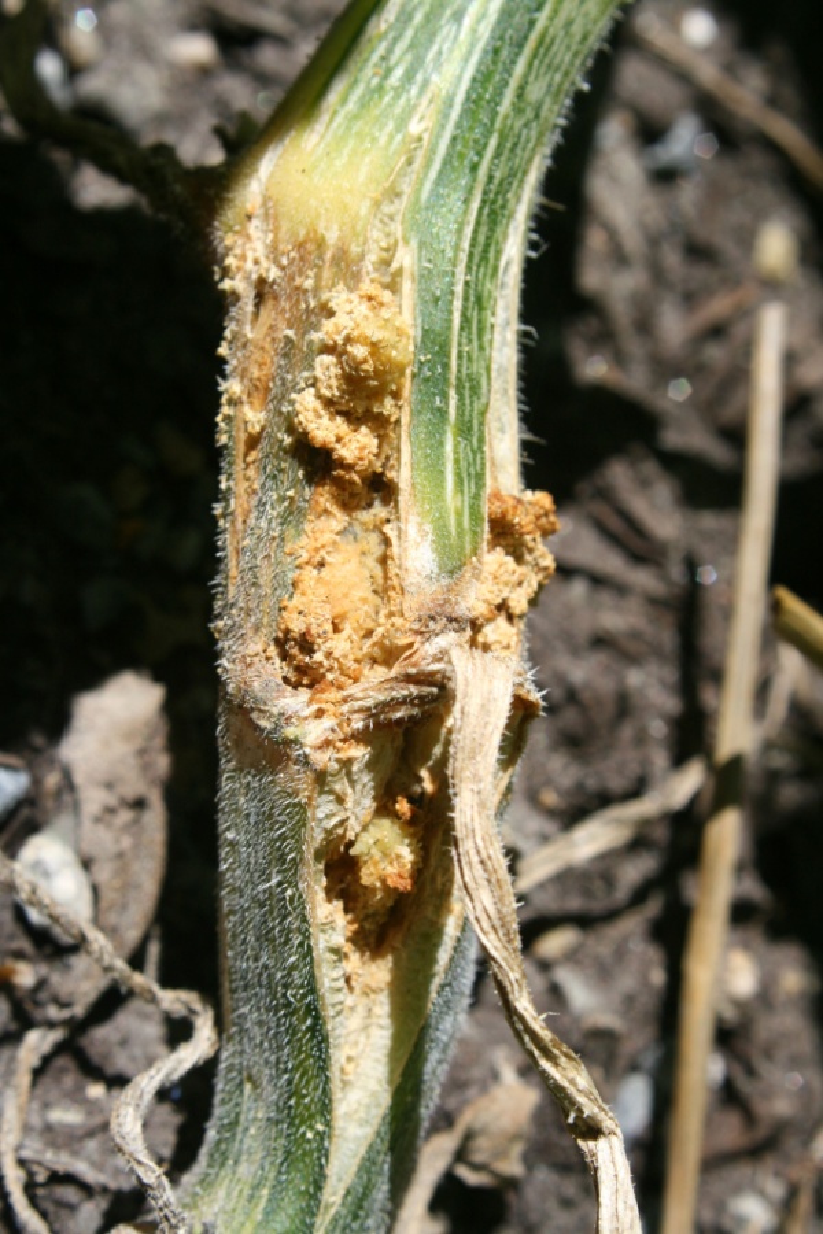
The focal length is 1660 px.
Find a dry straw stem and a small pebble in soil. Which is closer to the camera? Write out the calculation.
Dry straw stem: pixel (611, 827), depth ≈ 19.2 cm
Small pebble in soil: pixel (56, 879), depth ≈ 16.3 cm
Depths: 16.3 < 19.2
Closer to the camera: small pebble in soil
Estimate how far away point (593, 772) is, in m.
0.194
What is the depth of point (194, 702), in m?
0.174
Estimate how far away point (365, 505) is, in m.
0.138
